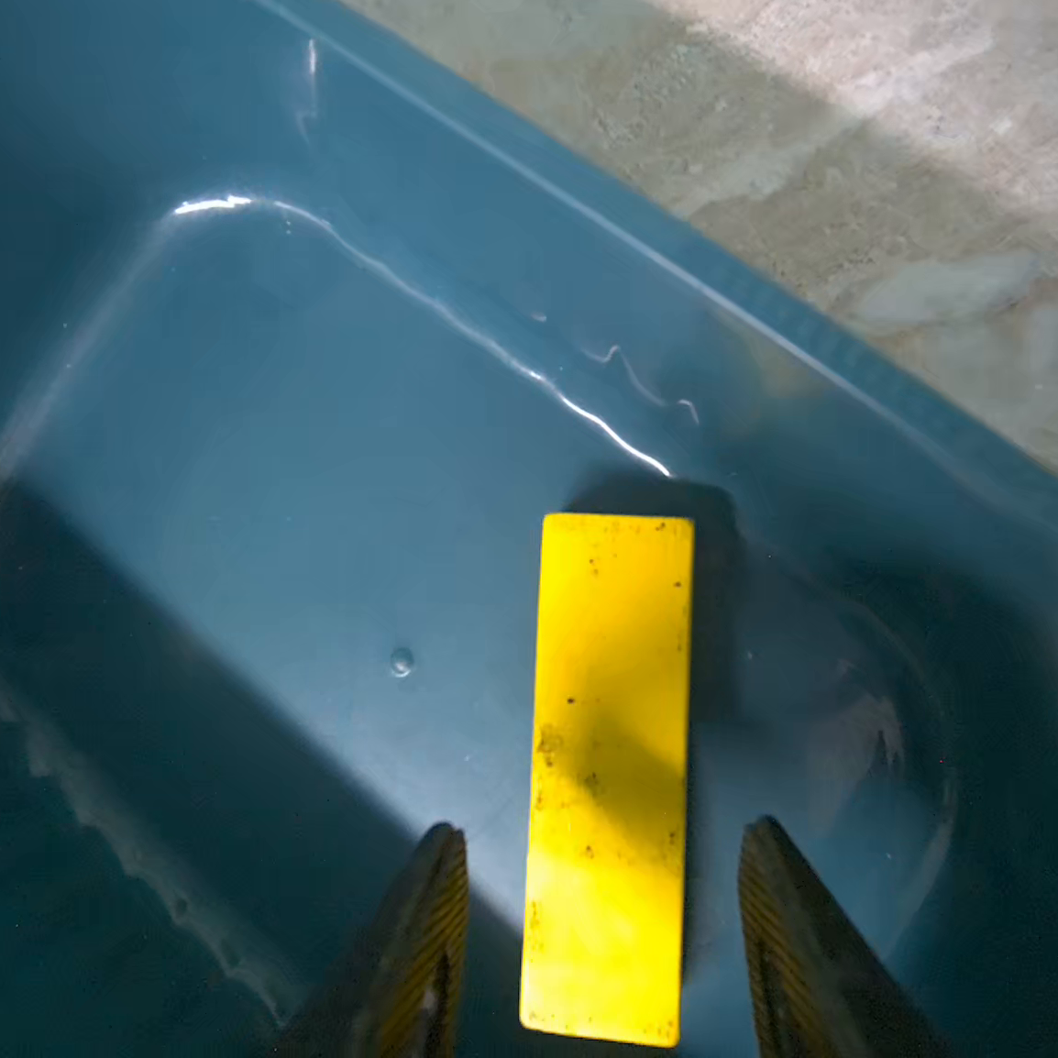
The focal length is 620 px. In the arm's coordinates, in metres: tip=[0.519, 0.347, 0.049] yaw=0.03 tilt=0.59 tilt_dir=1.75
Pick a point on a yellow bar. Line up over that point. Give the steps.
Yellow bar: at (600, 983)
Going straight down, the gripper lands at: (591, 829)
Error right in the image ≈ 0.001 m
Error up in the image ≈ -0.024 m
Image right, in the arm's axes = (cos(yaw), sin(yaw)) = (cos(0.03), sin(0.03)) = (1.000, 0.030)
Image up, in the arm's axes = (-sin(yaw), cos(yaw)) = (-0.030, 1.000)
Move = error right × image right + error up × image up = 0.001 × (1.000, 0.030) + (-0.024) × (-0.030, 1.000) = (0.002, -0.024) m
Target = tip + move = (0.519, 0.347) + (0.002, -0.024) = (0.521, 0.323) m
Length of the move = √(0.002² + (-0.024)²) = 0.024 m
Lined up before the move (within 0.02 m)? 0.024 ≥ 0.02, so no
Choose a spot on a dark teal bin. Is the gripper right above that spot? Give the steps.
Dark teal bin: at (179, 334)
Going straight down, the gripper lands at: (591, 829)
Error right in the image ≈ -0.096 m
Error up in the image ≈ 0.091 m
Image right, in the arm's axes = (cos(yaw), sin(yaw)) = (cos(0.03), sin(0.03)) = (1.000, 0.030)
Image up, in the arm's axes = (-sin(yaw), cos(yaw)) = (-0.030, 1.000)
Move = error right × image right + error up × image up = -0.096 × (1.000, 0.030) + 0.091 × (-0.030, 1.000) = (-0.099, 0.088) m
Target = tip + move = (0.519, 0.347) + (-0.099, 0.088) = (0.420, 0.435) m
Length of the move = √((-0.099)² + 0.088²) = 0.132 m
Lined up (within 0.02 m)? 0.132 ≥ 0.02, so no
